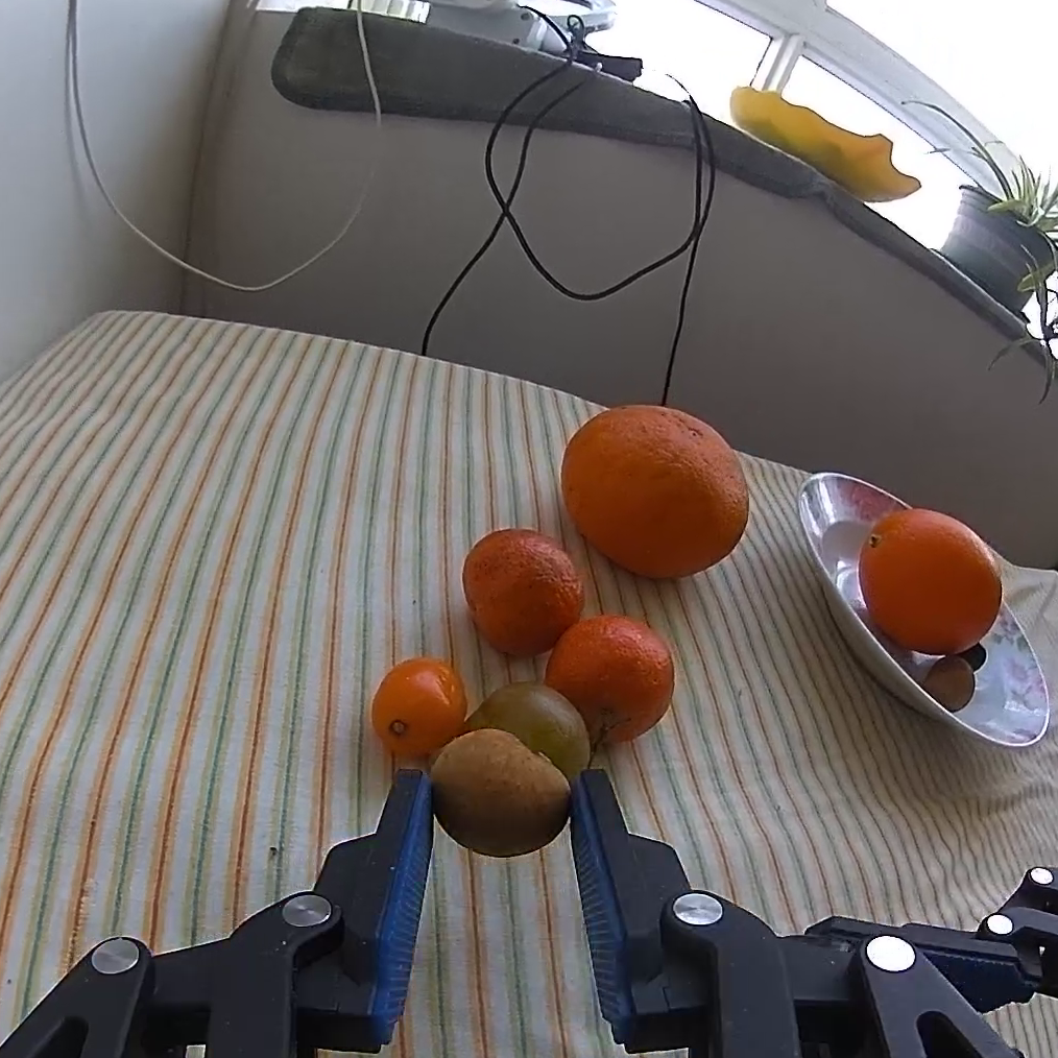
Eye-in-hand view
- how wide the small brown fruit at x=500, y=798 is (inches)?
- 1.0 in wide.
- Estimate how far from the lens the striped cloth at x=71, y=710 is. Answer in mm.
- It's about 136 mm away.
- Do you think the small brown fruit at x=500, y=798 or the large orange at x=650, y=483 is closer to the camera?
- That would be the small brown fruit.
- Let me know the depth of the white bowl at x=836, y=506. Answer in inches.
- I'd estimate 11.6 in.
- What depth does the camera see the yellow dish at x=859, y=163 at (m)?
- Its depth is about 0.356 m.
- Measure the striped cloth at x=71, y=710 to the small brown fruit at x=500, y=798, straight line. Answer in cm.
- Best guess: 11.3 cm.
